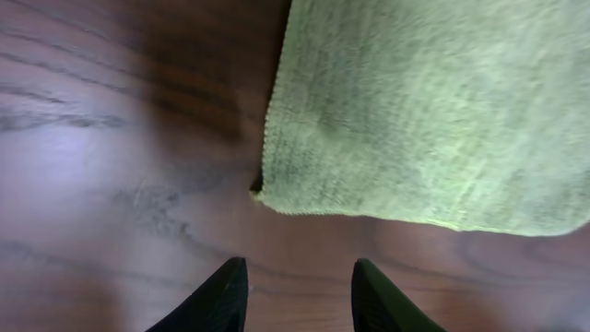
| planar fingertip move to the cloth at (429, 115) (centimetres; use signs: + is right and down) | [6.9, -2.7] |
| remaining TCP advance to the cloth at (429, 115) (centimetres) | 8.1 |
